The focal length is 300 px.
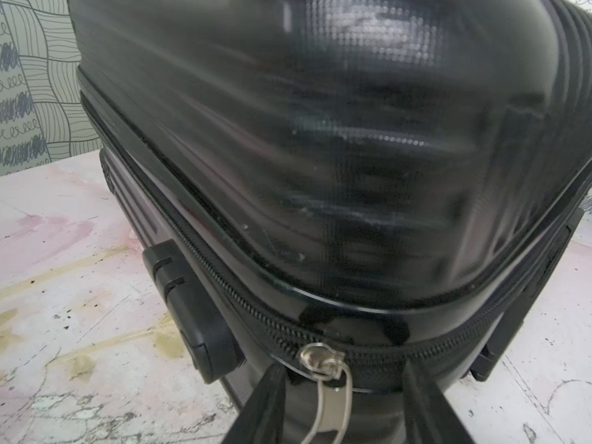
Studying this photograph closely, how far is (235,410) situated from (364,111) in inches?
7.63

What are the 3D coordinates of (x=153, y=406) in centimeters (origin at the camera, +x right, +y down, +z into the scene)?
(-8.3, 10.2, 20.3)

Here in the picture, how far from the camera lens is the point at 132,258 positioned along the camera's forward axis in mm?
309

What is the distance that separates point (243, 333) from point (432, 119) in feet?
0.309

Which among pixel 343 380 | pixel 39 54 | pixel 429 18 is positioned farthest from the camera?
pixel 39 54

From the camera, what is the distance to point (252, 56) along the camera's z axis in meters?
0.071

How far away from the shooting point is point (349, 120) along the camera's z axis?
65mm

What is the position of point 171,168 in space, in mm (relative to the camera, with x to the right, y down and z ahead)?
(-55, -23, 147)

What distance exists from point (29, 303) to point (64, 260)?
0.154 feet

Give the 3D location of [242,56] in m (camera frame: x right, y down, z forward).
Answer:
(-0.012, -0.037, 0.074)

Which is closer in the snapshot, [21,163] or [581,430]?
[581,430]

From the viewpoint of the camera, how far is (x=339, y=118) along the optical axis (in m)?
0.065

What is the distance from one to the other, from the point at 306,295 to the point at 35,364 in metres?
0.224

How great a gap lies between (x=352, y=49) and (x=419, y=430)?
85 millimetres

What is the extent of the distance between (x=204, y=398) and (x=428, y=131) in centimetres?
20.4

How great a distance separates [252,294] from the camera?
0.352 feet

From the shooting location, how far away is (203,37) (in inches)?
3.38

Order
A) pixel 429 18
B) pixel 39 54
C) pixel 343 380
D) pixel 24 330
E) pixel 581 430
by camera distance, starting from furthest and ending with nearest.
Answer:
pixel 39 54, pixel 24 330, pixel 581 430, pixel 343 380, pixel 429 18

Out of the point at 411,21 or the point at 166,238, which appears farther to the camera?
the point at 166,238

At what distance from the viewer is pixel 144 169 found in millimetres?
183

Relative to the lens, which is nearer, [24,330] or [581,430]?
[581,430]

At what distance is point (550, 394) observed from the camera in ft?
0.661

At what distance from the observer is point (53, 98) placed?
0.482 metres
